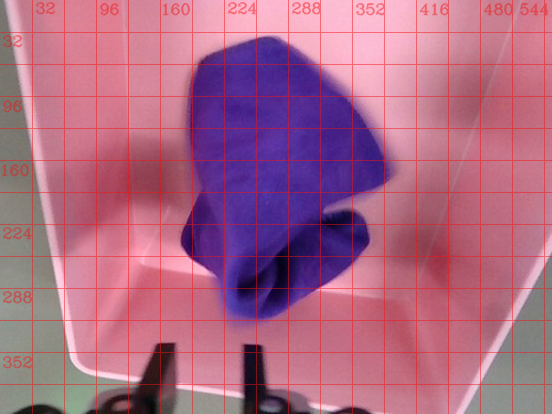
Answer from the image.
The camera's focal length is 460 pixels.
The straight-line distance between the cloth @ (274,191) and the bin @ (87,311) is six inches.
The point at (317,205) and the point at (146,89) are five inches apart.
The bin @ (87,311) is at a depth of eleven inches.
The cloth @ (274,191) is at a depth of ten inches.
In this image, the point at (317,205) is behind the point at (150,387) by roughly six inches.
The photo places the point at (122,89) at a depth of eleven inches.
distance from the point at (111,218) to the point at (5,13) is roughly six inches
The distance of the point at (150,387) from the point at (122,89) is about eight inches.
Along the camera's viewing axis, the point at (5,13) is eleven inches out.
